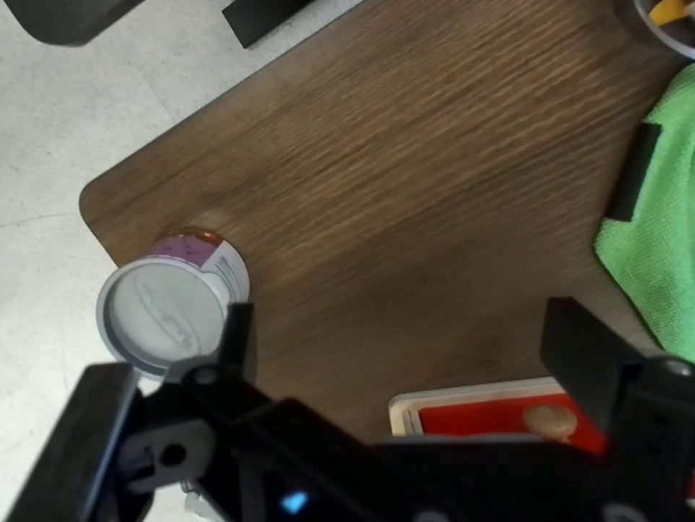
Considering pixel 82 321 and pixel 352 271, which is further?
pixel 82 321

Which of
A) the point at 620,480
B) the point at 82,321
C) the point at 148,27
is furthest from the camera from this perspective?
the point at 82,321

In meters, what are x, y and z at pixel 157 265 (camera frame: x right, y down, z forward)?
(-0.093, 0.002, 0.255)

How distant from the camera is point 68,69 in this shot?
98.6 cm

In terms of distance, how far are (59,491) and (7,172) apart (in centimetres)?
119.2

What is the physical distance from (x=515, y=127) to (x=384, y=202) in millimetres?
77

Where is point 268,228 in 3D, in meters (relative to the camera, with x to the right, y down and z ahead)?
(-0.045, -0.018, 0.302)

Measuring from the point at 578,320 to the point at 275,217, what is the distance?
0.190m

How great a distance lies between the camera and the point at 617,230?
28.7 cm

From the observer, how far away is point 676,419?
9.3 centimetres

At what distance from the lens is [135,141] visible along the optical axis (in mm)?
1020

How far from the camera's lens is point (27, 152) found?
1035 mm

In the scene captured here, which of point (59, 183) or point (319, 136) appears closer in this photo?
point (319, 136)

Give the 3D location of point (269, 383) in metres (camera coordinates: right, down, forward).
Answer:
(-0.049, 0.077, 0.331)

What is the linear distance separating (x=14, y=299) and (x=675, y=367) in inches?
51.02

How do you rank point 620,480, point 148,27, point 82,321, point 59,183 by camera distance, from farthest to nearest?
point 82,321
point 59,183
point 148,27
point 620,480

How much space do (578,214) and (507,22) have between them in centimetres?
10.6

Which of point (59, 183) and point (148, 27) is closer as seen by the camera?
point (148, 27)

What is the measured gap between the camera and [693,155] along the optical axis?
267 mm

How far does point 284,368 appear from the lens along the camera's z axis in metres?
0.328

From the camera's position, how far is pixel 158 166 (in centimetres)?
29.5

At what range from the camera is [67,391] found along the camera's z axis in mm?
1198

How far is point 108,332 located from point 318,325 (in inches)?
4.61
